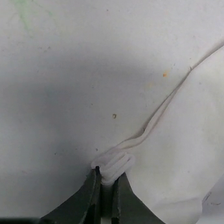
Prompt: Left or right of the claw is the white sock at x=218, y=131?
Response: Right!

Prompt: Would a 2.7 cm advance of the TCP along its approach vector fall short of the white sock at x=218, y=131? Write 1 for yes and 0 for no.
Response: 1

